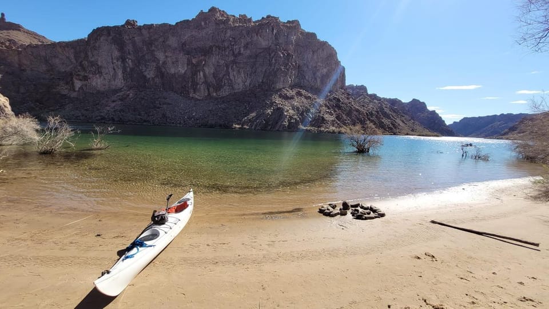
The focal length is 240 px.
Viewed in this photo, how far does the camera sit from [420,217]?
385 inches

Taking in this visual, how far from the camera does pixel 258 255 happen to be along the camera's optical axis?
6.30 m

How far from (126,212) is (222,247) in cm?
518

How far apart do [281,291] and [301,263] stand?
48.3 inches

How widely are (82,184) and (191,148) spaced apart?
19.4 metres

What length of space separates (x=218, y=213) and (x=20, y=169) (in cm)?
1540

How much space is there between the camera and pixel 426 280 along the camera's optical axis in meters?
5.26

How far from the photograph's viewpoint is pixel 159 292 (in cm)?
470

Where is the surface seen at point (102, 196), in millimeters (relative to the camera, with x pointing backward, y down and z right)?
(-11297, 1984, -8055)

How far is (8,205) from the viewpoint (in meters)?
9.60

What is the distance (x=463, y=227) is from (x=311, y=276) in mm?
6741

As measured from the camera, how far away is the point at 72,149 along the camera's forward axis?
1001 inches

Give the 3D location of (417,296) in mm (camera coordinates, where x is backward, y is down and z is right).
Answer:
(-4680, 2765, 2781)

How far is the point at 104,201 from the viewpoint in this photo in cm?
1064

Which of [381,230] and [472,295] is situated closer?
[472,295]

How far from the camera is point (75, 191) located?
11906 mm

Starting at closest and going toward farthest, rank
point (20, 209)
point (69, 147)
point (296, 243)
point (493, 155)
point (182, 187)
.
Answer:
point (296, 243) → point (20, 209) → point (182, 187) → point (69, 147) → point (493, 155)

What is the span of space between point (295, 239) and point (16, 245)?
7.60 m

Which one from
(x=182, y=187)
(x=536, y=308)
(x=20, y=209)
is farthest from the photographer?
(x=182, y=187)

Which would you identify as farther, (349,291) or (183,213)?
(183,213)

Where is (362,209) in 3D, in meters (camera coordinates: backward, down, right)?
(-9.88, 2.27, 3.60)

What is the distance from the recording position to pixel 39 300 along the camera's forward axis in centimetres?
436
